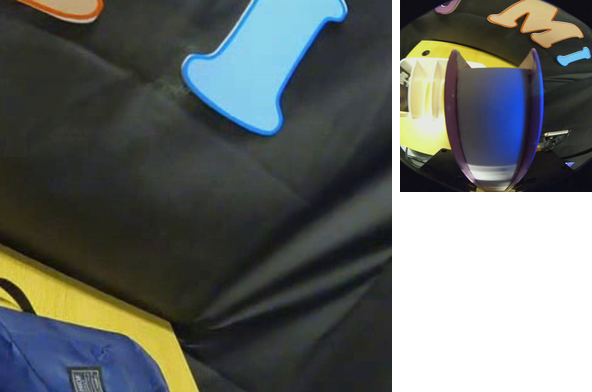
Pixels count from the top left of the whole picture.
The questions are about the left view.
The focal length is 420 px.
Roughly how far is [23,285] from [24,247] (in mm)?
73

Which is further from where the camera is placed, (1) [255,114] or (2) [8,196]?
(1) [255,114]

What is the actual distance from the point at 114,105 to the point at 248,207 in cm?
25.4

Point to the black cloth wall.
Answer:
[123, 152]

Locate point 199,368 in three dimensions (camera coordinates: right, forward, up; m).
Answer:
(0.026, 0.712, -0.358)

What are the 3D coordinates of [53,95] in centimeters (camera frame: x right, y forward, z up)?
(-16.0, 45.1, 13.9)

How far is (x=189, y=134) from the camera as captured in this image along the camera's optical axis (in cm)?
52.9

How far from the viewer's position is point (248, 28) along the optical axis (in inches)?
19.76

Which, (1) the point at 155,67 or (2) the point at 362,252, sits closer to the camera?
(1) the point at 155,67

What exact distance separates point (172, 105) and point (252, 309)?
40.6cm

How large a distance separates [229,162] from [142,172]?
122mm

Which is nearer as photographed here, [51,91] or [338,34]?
[51,91]

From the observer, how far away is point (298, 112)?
57.4cm

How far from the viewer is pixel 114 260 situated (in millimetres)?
565

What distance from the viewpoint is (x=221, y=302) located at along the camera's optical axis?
665 mm

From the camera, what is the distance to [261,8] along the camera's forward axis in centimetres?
49.7

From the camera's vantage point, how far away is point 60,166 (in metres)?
0.487

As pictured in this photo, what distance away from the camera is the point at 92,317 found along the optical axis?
1.672ft
